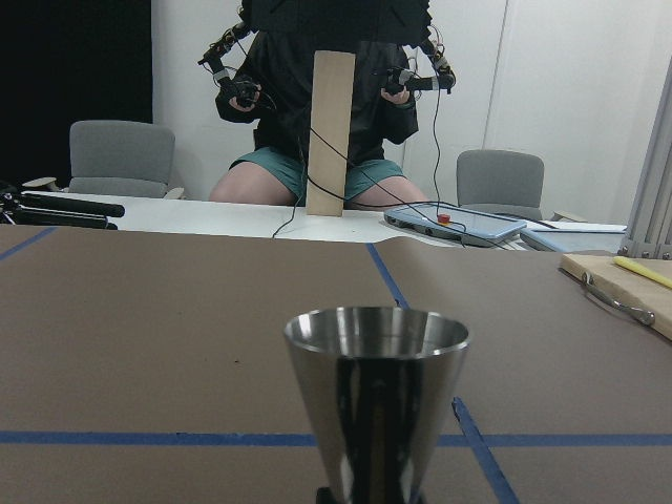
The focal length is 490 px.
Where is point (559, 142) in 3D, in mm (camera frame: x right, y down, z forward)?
(1203, -608, 2640)

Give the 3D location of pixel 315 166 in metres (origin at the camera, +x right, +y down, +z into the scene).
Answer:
(-0.053, -0.222, 1.226)

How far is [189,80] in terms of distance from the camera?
230.6 cm

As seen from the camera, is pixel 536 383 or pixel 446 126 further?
pixel 446 126

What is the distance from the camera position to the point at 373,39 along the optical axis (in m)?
1.143

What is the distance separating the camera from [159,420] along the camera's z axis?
0.911ft

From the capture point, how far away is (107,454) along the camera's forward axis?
9.78 inches

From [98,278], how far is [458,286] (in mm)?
365

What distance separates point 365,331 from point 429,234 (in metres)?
0.988

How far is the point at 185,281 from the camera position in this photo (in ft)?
1.575

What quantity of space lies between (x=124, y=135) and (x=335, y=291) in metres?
1.928

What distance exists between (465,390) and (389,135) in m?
1.376

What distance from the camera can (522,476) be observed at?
25.6 cm

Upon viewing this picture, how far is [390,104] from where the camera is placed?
152.0cm

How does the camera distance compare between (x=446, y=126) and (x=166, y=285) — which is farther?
(x=446, y=126)

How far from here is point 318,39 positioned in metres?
1.137

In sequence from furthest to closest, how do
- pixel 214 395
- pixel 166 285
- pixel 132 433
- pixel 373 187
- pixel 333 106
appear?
pixel 373 187 > pixel 333 106 > pixel 166 285 > pixel 214 395 > pixel 132 433

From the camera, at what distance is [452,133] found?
2547mm

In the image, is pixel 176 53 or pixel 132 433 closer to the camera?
pixel 132 433

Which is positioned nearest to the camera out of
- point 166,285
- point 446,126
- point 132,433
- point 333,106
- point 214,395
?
point 132,433

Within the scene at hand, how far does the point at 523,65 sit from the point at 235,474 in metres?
2.677

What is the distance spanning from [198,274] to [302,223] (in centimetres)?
68.3

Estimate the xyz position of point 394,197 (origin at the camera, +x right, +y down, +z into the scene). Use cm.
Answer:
(17.2, -17.0, 145.7)
